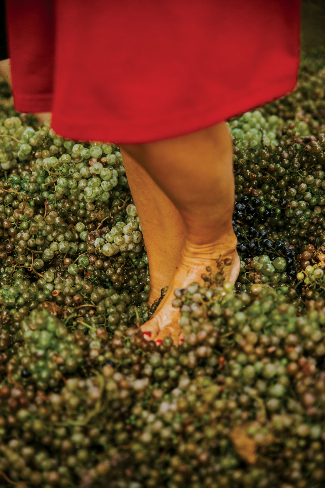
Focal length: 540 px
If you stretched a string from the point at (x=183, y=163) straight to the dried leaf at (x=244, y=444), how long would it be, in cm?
Approximately 34.8 cm
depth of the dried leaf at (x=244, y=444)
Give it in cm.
Approximately 62.2 cm
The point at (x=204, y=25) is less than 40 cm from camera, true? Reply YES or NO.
NO
